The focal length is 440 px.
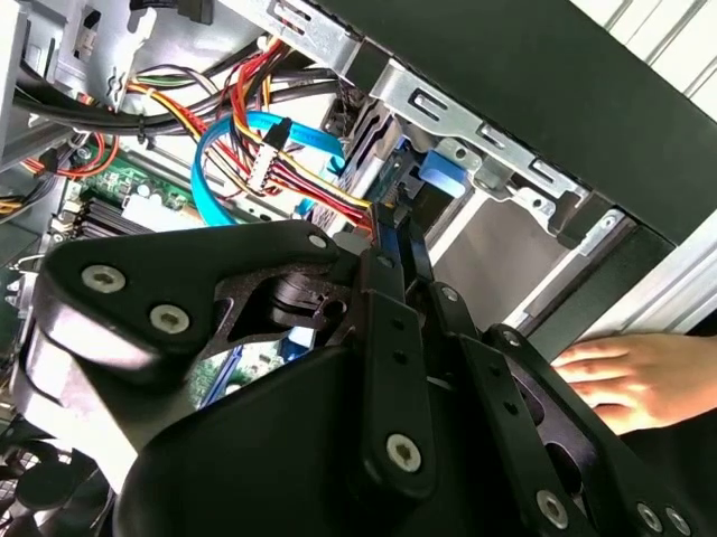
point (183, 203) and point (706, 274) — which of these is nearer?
point (183, 203)

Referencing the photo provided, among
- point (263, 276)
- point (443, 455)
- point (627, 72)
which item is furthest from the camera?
point (627, 72)

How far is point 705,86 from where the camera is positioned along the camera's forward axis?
0.298m

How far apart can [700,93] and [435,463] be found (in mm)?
357

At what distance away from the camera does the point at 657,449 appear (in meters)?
0.492

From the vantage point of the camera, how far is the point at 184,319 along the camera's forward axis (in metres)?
0.072

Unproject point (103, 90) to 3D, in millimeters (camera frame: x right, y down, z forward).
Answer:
(-134, -93, 231)

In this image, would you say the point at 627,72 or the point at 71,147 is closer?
the point at 627,72

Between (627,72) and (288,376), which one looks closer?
(288,376)

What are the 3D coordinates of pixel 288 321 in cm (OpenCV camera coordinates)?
(-1.7, 1.4, 11.0)

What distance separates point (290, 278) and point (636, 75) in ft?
0.377

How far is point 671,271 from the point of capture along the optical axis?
14.74 inches

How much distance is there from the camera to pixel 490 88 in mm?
128

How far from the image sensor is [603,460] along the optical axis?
0.089 m

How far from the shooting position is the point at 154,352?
0.066 m

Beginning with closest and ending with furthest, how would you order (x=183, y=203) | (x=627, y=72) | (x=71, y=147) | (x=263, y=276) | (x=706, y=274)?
(x=263, y=276) < (x=627, y=72) < (x=71, y=147) < (x=183, y=203) < (x=706, y=274)

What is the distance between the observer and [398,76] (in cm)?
13.0

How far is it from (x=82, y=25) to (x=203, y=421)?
0.777ft

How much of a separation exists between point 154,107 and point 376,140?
0.159m

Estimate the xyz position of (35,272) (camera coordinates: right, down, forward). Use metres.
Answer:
(-0.229, 0.004, 0.311)

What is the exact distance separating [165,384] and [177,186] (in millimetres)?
268

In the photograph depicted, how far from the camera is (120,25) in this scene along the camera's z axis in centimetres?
21.6

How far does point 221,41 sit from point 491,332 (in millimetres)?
249
